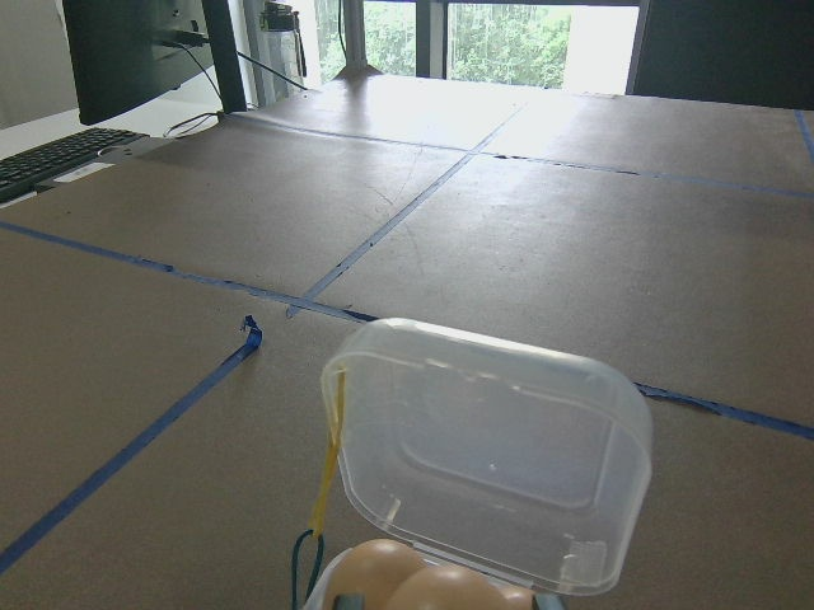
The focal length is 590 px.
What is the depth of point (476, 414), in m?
0.215
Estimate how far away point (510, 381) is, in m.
0.174
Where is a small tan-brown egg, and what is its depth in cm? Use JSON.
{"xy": [439, 587], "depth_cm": 16.4}
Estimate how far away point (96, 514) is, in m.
0.296
